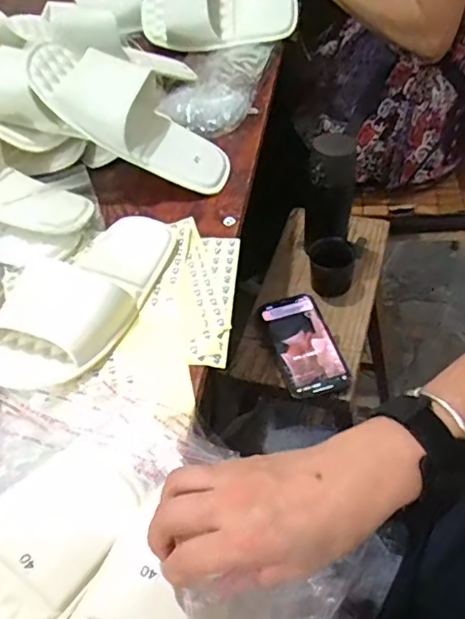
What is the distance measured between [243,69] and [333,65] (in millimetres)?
389

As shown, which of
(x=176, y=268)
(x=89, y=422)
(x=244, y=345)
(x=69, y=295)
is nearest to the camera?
(x=89, y=422)

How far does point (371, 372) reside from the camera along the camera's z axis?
1104 mm

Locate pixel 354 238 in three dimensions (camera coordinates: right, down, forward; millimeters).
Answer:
(192, -109, 861)

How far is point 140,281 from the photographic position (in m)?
0.545

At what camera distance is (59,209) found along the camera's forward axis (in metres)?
0.636

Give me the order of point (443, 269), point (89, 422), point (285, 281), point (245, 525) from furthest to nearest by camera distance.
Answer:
point (443, 269)
point (285, 281)
point (89, 422)
point (245, 525)

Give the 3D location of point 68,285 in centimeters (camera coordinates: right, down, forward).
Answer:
(-14.3, -1.9, 49.7)

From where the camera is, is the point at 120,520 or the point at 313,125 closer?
the point at 120,520

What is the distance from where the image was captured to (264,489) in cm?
30.4

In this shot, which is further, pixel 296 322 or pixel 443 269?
pixel 443 269

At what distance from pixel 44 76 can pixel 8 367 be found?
1.079ft

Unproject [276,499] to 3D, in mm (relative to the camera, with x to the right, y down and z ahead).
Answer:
(25, 108, 299)

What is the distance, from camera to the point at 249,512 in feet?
0.969

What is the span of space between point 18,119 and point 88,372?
33.9 cm

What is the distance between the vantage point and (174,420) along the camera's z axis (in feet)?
1.423

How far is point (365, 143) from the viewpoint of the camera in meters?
0.959

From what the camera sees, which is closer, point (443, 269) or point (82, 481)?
point (82, 481)

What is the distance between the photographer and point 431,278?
150.3 cm

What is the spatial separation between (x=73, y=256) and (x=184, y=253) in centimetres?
11.9

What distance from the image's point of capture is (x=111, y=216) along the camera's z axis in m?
0.642

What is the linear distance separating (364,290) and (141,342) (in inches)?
14.48

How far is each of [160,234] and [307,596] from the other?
0.381m
